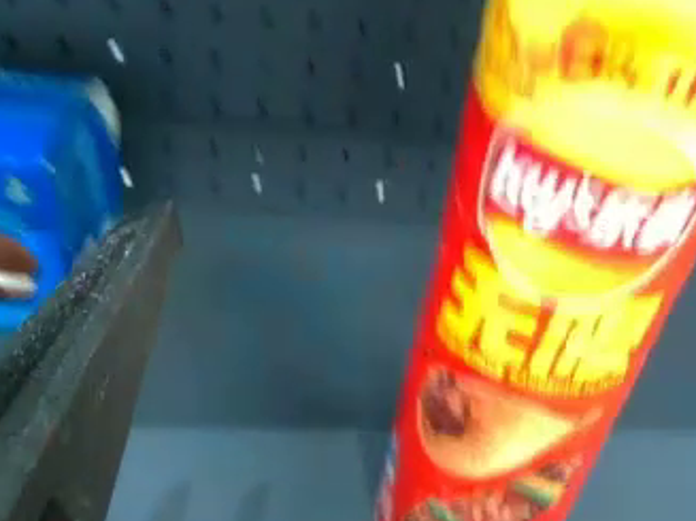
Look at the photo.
Input: depth of the spot at pixel (652, 145)
A) 26.3 cm
B) 53.8 cm
C) 12.8 cm
D) 110.1 cm
Output: C
Input: is the spot at pixel (133, 362) behind the spot at pixel (520, 186) depth-wise
A) No
B) Yes
Output: A
Input: Estimate the camera's range to the spot at pixel (190, 341).
A) 15.6 cm
B) 32.5 cm
Output: B
Input: Estimate the camera's range to the spot at pixel (601, 260).
A) 14.5 cm
B) 31.0 cm
Output: A
Input: How far from the camera would you say the spot at pixel (254, 273) is?
A) 20.4 cm
B) 37.1 cm
C) 67.2 cm
D) 11.3 cm
Output: B
